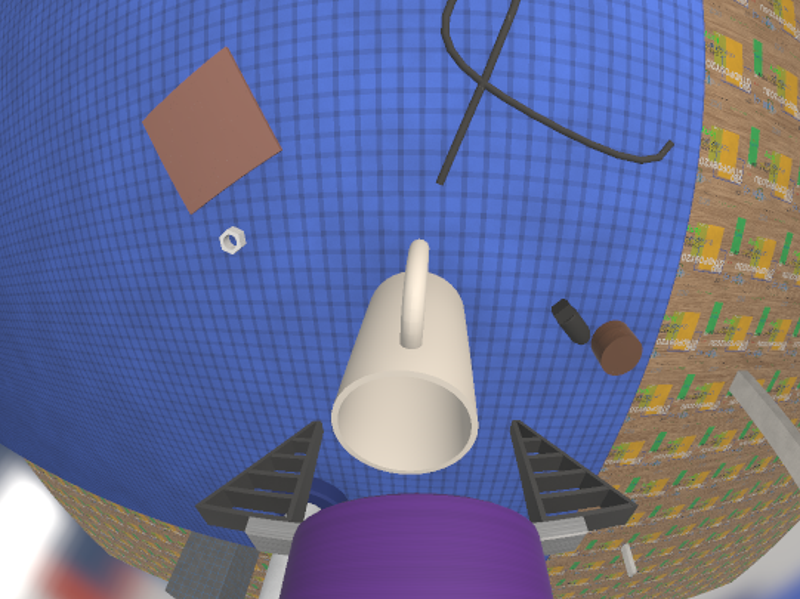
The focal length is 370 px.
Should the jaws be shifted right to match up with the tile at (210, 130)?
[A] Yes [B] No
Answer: [B] No
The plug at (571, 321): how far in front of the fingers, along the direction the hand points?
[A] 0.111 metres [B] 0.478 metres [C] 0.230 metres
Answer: [A] 0.111 metres
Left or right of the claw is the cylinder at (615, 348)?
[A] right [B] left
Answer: [A] right
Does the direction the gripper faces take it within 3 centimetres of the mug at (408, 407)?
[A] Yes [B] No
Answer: [B] No
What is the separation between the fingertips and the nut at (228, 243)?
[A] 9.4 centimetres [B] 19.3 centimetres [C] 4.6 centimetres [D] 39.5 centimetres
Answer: [B] 19.3 centimetres
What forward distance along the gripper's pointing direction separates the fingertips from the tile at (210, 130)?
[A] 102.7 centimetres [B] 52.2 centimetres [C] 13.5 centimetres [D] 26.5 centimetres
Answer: [C] 13.5 centimetres
